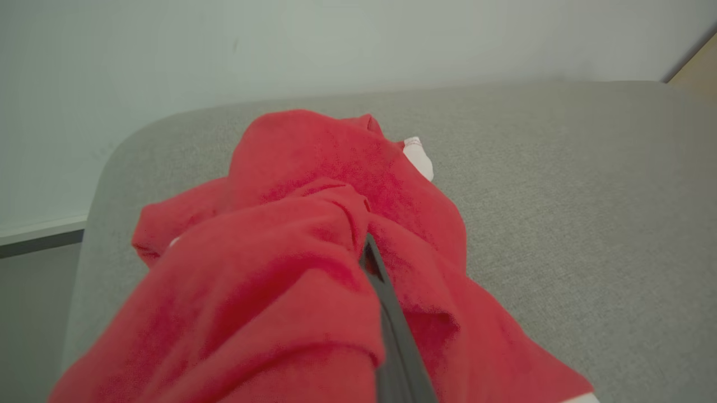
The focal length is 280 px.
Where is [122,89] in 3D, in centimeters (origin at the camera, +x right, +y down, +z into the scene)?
(-30.8, -17.9, 34.8)

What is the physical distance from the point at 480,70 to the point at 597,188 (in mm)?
354

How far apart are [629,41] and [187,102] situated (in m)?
0.809

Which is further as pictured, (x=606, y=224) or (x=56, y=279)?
(x=56, y=279)

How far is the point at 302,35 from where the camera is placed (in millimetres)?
360

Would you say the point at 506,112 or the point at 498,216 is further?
the point at 506,112

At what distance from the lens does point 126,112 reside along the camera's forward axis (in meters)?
0.371

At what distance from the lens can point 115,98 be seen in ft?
1.157

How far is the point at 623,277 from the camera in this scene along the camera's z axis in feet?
0.554

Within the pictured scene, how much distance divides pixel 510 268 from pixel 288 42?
0.385 m

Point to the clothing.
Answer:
(269,268)

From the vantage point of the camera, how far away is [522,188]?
213 mm

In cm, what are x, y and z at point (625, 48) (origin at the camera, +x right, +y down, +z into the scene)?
(54.7, -35.5, 50.6)

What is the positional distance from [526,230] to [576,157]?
11.6 cm

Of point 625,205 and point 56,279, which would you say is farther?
point 56,279

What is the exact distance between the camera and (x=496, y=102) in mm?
289

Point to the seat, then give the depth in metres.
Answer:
(560,196), 0.210 metres

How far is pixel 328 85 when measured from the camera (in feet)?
1.402

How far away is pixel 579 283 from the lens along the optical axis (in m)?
0.166
